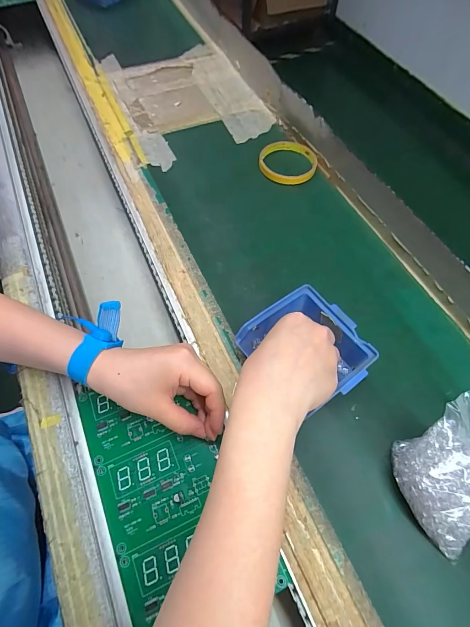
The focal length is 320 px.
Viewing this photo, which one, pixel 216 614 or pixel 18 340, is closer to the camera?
pixel 216 614

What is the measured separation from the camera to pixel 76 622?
227 millimetres

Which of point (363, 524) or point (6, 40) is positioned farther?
point (6, 40)

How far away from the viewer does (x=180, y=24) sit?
2.473 feet

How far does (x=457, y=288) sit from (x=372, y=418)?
0.551ft

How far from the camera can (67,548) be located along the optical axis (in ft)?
0.823

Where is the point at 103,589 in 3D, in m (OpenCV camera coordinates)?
(-0.103, 0.219, 0.238)

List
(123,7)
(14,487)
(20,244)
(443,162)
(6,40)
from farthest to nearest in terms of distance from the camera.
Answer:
(443,162) > (6,40) > (123,7) > (20,244) > (14,487)

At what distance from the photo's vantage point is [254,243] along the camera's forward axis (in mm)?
415

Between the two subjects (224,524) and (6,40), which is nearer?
(224,524)

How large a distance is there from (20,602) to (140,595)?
0.330 ft

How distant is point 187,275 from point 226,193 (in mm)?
151

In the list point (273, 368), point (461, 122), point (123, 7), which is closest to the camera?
point (273, 368)

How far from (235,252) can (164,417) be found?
0.224 m

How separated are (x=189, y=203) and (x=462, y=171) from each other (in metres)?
1.862

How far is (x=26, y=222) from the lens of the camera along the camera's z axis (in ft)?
1.436

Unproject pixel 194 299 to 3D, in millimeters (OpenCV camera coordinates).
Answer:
(-46, -14, 369)

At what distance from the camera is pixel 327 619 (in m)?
0.228

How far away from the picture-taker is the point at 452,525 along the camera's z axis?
0.741ft

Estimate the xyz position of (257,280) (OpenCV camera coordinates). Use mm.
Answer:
(27, -37, 385)

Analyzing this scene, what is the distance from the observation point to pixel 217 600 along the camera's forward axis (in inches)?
6.36

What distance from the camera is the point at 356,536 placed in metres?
0.259

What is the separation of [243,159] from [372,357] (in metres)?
0.356
